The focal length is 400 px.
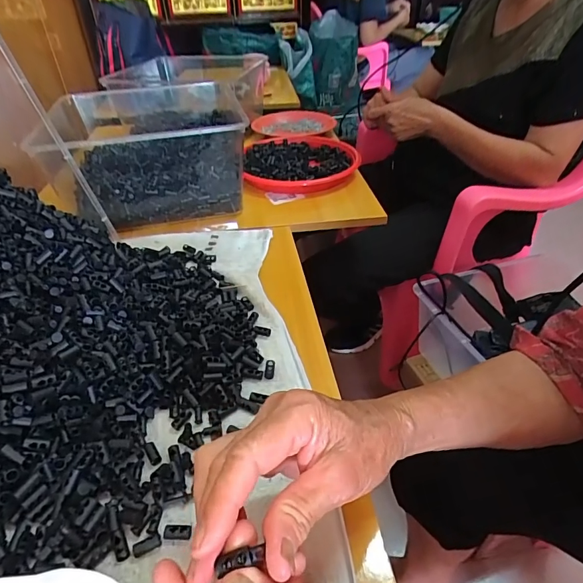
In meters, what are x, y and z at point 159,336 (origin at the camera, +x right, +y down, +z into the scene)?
(-0.127, 0.043, 0.387)

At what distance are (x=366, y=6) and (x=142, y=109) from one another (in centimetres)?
149.5

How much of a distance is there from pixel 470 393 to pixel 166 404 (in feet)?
0.84

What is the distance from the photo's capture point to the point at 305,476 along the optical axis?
22.2cm

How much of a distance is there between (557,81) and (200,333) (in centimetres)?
72.3

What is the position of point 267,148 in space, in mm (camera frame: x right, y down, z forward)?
(-47, -283, 801)

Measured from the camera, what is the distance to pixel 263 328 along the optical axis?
1.430ft

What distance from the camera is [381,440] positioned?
0.793 ft

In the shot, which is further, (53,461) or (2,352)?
(2,352)

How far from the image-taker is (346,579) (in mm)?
264

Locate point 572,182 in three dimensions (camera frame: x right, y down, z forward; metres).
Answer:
(0.503, -0.196, 0.726)

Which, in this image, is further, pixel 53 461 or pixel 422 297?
pixel 422 297

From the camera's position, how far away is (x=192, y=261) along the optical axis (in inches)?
21.18

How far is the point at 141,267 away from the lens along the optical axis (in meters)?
0.47

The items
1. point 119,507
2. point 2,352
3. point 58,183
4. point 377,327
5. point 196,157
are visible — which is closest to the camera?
point 119,507

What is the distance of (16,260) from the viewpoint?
0.41 meters

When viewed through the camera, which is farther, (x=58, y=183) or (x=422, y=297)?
(x=422, y=297)

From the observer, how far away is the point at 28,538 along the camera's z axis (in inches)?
11.07

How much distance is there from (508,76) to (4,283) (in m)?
0.84

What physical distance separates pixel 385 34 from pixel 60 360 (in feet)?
7.25

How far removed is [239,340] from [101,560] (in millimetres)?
206

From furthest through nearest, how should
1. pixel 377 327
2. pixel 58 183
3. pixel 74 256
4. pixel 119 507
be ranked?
pixel 377 327 > pixel 58 183 > pixel 74 256 > pixel 119 507

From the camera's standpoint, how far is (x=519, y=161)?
731 millimetres
